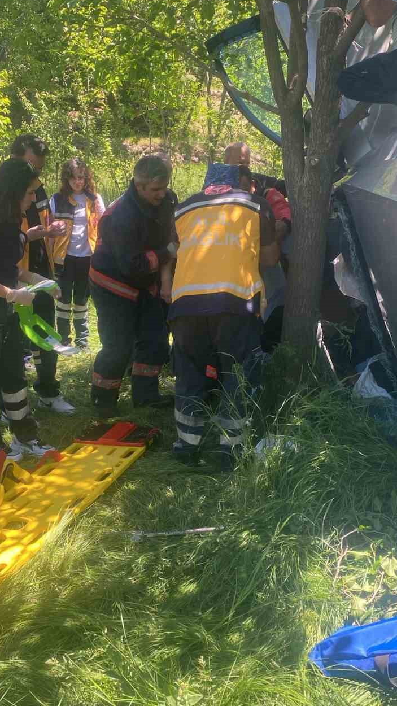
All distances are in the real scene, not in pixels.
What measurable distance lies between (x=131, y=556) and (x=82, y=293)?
4027 mm

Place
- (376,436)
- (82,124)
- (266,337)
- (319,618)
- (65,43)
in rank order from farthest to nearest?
(82,124) → (65,43) → (266,337) → (376,436) → (319,618)

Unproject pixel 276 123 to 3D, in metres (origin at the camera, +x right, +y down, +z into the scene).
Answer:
(0.76, -2.21, 6.85)

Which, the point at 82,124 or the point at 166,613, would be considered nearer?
the point at 166,613

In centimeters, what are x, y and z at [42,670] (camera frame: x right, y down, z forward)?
(-54, 109, 253)

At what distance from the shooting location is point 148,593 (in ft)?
9.97

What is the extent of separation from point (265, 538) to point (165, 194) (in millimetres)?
2621

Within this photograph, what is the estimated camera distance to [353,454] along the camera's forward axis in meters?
3.70

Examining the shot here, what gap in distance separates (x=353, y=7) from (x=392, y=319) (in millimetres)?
2329

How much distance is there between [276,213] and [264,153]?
7.71m

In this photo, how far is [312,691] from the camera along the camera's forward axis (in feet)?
7.81

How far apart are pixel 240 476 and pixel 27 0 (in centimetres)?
944

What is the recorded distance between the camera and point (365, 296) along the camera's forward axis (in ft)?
14.2

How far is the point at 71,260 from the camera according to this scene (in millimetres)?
6822

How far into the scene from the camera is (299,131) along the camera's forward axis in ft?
15.4

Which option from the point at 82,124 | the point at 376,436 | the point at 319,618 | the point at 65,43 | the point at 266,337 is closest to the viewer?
the point at 319,618

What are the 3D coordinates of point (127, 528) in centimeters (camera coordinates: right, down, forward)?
(-35, 86, 358)

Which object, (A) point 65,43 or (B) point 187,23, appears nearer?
(B) point 187,23

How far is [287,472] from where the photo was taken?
3569 mm

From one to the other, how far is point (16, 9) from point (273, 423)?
9925mm

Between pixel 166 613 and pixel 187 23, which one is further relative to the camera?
pixel 187 23

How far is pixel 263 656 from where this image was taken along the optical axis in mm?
2578

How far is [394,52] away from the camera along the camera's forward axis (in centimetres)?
394
